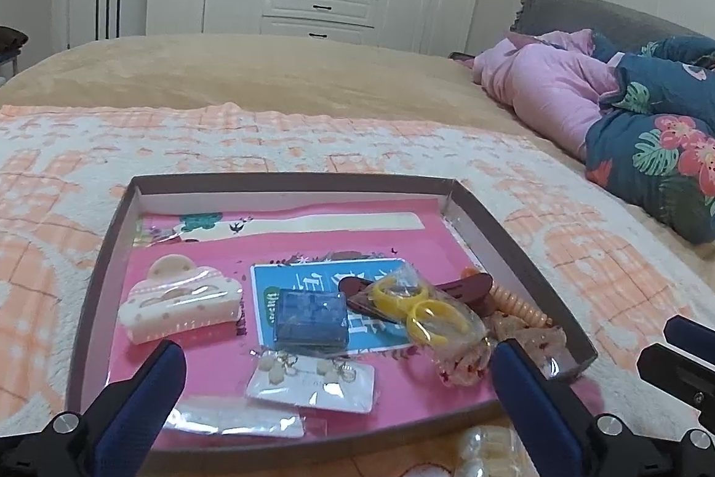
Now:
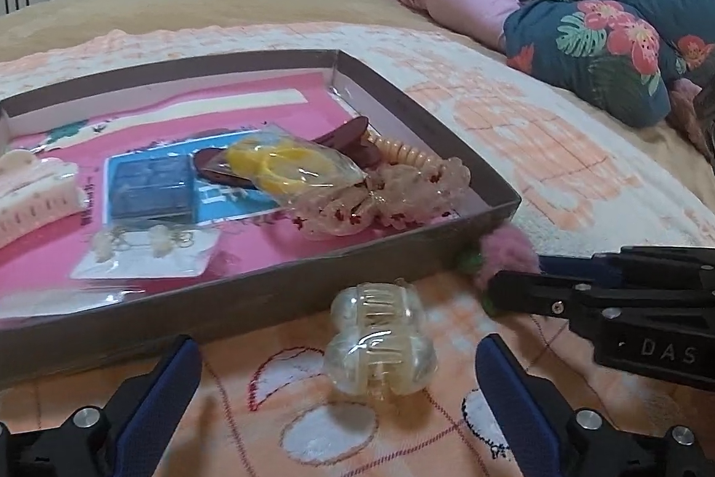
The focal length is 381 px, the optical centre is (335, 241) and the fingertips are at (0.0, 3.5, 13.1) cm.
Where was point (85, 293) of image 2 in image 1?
[263, 413]
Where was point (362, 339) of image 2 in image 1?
[483, 468]
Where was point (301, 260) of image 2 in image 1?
[448, 412]
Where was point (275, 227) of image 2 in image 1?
[409, 362]
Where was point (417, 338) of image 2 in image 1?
[518, 467]
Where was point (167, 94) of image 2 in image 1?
[300, 203]
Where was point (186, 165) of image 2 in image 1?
[342, 302]
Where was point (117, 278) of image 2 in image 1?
[292, 404]
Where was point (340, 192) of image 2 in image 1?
[471, 348]
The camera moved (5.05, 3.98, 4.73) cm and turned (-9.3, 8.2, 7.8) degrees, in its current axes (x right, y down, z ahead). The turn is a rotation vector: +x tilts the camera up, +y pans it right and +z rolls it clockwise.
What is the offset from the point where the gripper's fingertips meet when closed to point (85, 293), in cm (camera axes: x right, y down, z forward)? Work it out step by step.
Same point in image 1: (263, 413)
Lens distortion: too large to triangulate
Depth ≈ 12.6 cm
Right of the camera ≈ -9.9 cm
Down from the camera ≈ 2.1 cm
From the fingertips = (right, down, depth) − fingertips = (-9.9, 2.1, 12.6) − (0.0, 3.5, 13.1) = (-9.9, -1.4, -0.5) cm
Between the fingers? no
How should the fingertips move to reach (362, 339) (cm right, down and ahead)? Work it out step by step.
Same point in image 1: (483, 468)
Lens distortion: too large to triangulate
Depth ≈ 11.9 cm
Right of the camera ≈ 0.9 cm
Down from the camera ≈ 3.2 cm
From the fingertips = (right, down, depth) − fingertips = (0.9, 3.2, 11.9) − (0.0, 3.5, 13.1) = (0.9, -0.3, -1.2) cm
Between the fingers? yes
